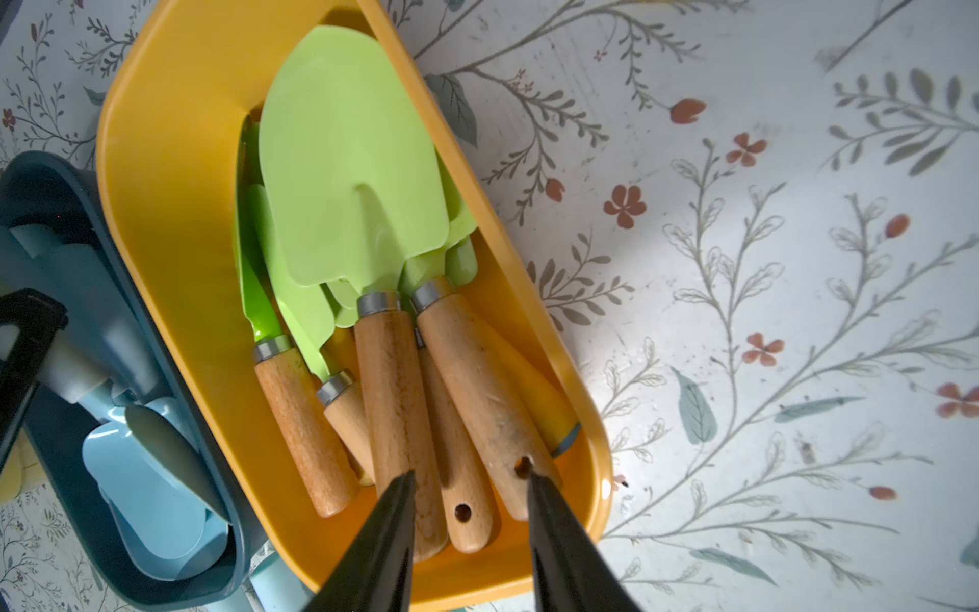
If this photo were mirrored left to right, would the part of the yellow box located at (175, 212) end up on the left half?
No.

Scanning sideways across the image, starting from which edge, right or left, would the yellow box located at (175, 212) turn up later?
Right.

